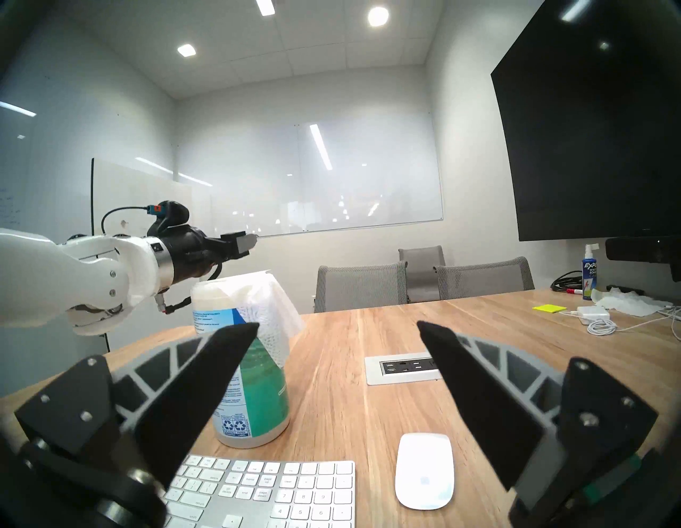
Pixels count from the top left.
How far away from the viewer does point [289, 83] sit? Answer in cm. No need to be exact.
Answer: I'd say 279 centimeters.
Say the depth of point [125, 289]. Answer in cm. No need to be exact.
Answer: Point [125, 289] sits about 26 centimeters away.
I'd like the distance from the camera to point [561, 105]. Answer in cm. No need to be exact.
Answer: Depth: 80 centimeters.
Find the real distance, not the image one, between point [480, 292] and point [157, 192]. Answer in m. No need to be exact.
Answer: Somewhere around 2.59 meters.
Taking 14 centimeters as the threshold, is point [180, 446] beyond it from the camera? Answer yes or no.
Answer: No
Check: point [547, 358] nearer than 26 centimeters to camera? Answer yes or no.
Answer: No
